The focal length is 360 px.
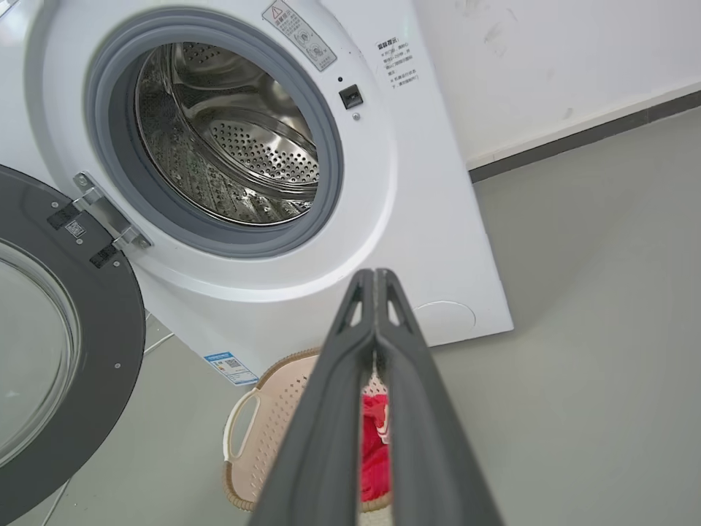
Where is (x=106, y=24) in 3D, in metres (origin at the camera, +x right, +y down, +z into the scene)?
(-0.272, -0.267, 0.402)

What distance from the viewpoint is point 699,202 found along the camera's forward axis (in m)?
0.660

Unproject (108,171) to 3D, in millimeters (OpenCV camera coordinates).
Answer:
(-348, -132, 527)

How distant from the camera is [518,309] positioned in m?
0.681

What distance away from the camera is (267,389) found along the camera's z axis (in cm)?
62.7

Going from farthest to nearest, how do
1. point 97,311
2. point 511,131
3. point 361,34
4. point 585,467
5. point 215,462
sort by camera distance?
point 511,131 → point 215,462 → point 97,311 → point 585,467 → point 361,34

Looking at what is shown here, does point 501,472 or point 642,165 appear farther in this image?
point 642,165

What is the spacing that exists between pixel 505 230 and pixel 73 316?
0.852 metres

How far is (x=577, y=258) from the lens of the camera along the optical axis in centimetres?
70.6

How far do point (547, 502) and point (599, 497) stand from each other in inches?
2.48

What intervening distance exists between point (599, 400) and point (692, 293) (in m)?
0.250

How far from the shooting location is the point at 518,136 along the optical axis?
3.204ft

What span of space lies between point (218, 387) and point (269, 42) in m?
0.795

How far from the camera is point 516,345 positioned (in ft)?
2.070

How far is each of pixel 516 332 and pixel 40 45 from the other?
804 mm

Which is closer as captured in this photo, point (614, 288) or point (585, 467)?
point (585, 467)

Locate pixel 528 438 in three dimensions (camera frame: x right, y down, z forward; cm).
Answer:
(25.9, 25.7, 51.3)

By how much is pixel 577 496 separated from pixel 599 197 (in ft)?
2.109

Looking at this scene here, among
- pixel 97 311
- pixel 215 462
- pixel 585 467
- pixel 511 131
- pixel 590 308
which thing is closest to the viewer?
pixel 585 467

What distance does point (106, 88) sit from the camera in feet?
1.478

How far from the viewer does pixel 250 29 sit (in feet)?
1.274

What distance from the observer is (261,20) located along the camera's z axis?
0.381 meters

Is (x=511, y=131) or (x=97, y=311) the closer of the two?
(x=97, y=311)
